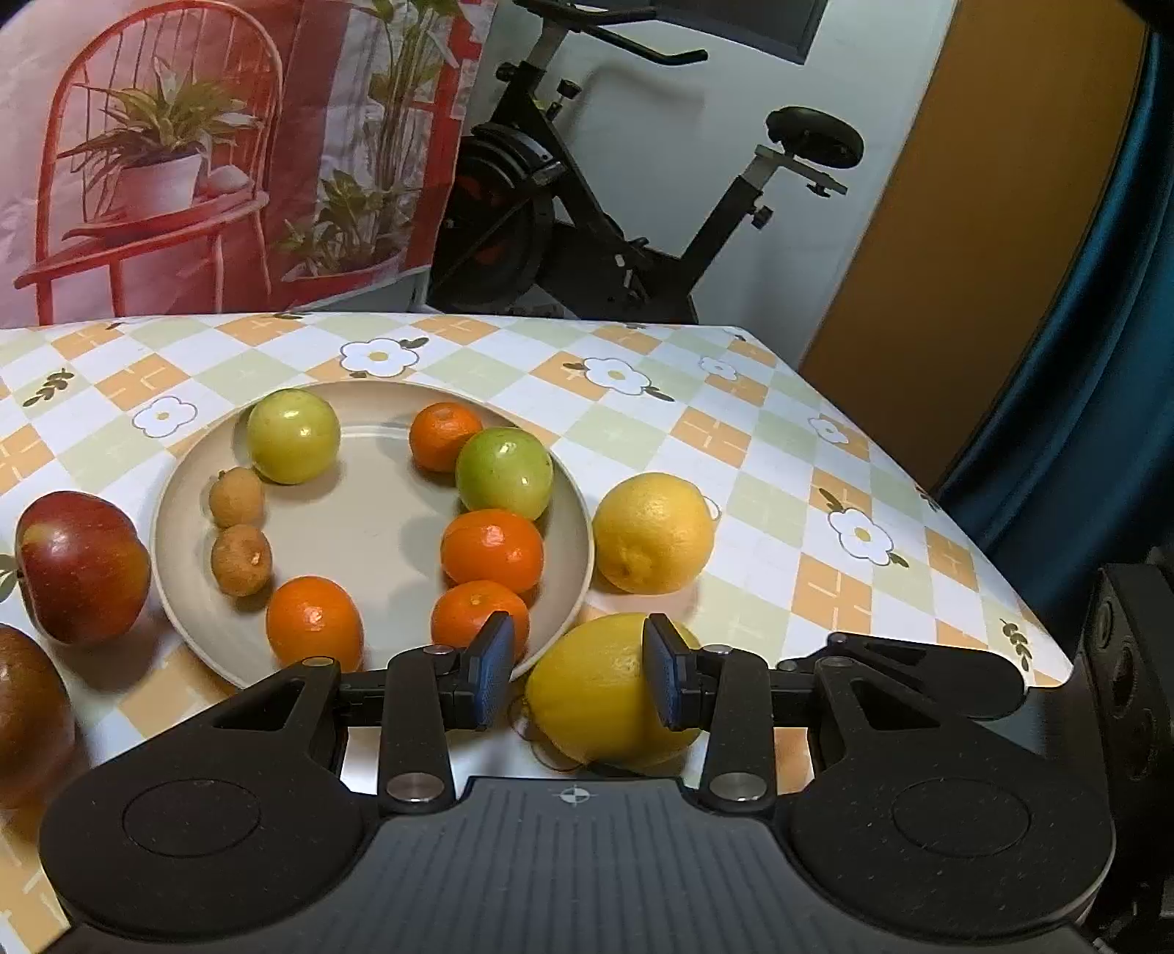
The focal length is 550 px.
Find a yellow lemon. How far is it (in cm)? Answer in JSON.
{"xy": [654, 525], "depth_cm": 23.3}
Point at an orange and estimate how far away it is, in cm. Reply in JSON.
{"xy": [312, 617], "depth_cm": 16.8}
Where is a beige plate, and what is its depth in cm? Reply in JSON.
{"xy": [365, 528], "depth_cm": 24.4}
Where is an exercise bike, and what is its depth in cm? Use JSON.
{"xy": [503, 240], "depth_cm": 124.0}
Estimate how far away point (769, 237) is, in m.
1.24
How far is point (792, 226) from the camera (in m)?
1.20
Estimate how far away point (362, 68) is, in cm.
70.7
